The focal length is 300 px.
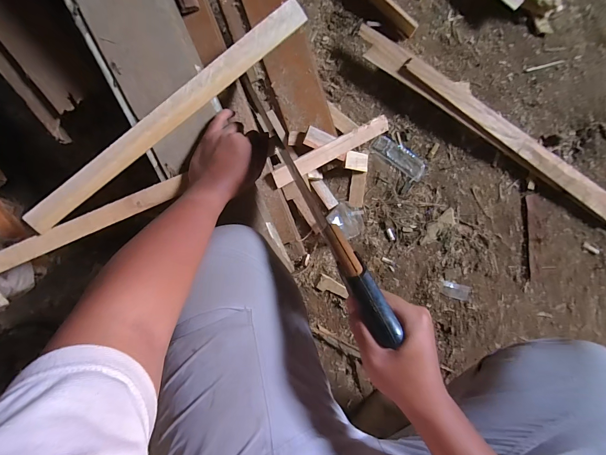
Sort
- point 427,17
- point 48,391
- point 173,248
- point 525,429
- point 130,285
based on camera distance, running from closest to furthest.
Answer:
point 48,391 → point 130,285 → point 173,248 → point 525,429 → point 427,17

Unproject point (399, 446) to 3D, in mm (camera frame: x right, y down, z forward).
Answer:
(130, 295, 399)

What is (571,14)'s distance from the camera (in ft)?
2.022

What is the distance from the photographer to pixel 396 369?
0.952 feet

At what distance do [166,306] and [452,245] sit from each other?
0.597 metres

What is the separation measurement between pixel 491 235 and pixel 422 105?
0.325m

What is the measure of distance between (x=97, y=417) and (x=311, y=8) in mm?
758

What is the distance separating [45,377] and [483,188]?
2.448 feet

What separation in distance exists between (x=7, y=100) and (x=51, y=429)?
73.7 centimetres

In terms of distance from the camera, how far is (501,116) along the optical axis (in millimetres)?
627

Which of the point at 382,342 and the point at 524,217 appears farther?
the point at 524,217

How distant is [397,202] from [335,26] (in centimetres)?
40.3

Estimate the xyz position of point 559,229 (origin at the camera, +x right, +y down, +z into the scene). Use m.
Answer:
(0.563, 0.004, 0.652)

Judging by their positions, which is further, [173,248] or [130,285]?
[173,248]

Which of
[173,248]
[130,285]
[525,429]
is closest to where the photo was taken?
[130,285]

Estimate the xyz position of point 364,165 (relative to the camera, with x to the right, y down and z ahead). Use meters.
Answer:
(0.135, -0.135, 0.649)

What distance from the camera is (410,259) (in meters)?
0.667

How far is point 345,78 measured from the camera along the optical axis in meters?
0.648

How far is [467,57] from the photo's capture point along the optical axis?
637mm

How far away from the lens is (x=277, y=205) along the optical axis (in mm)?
597

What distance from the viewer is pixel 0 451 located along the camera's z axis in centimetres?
15.4

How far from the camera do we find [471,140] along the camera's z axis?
0.637 m

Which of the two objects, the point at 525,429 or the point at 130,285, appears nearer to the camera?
the point at 130,285
